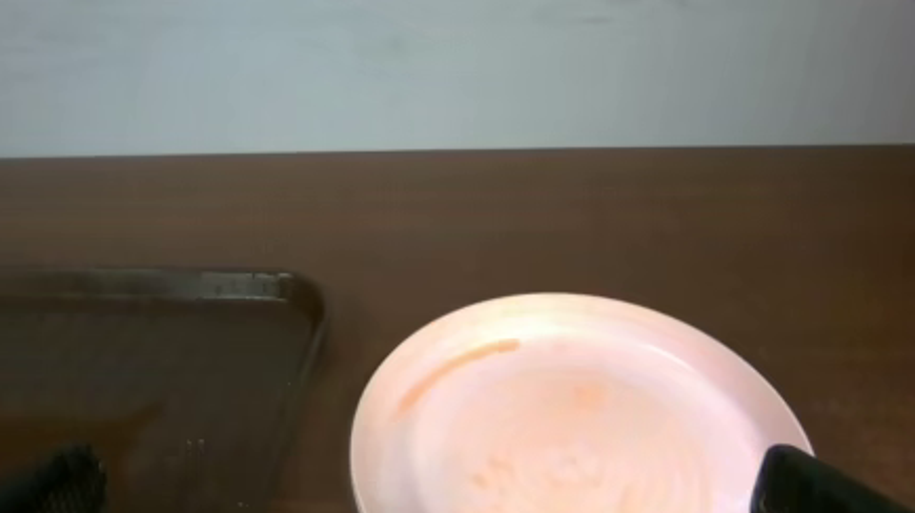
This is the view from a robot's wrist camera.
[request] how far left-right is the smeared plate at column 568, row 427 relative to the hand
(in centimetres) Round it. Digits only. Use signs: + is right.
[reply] +6
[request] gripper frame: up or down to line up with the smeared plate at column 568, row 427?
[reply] down
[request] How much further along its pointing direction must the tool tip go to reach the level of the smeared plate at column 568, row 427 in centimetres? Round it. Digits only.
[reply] 17
